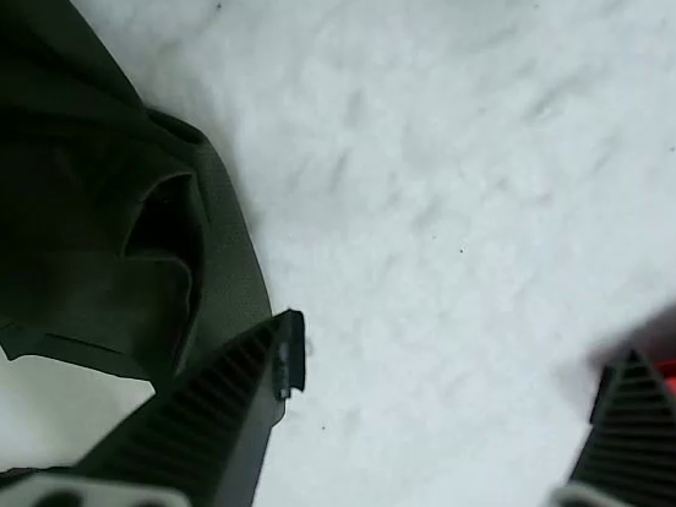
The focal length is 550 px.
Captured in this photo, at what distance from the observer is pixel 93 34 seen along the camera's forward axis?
158 mm

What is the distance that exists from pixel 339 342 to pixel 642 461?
0.441 feet

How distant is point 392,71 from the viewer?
162mm

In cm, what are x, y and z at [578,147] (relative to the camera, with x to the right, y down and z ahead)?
(7.4, -3.2, 17.0)

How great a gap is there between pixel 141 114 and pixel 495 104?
4.13 inches

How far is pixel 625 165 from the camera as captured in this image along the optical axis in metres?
0.172

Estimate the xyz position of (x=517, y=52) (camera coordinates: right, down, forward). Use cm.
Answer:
(5.1, -5.7, 15.8)

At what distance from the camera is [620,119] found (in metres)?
0.165

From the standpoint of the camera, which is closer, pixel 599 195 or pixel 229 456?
pixel 229 456

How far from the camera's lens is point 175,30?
0.160 meters

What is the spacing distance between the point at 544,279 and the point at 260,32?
12.4 centimetres

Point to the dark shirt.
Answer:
[52, 203]

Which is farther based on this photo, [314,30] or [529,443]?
[529,443]

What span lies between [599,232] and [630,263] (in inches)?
0.68

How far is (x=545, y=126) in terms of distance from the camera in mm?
168

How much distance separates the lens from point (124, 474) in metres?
0.082

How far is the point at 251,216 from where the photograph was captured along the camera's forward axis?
0.615ft

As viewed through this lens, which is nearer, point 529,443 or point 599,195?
point 599,195
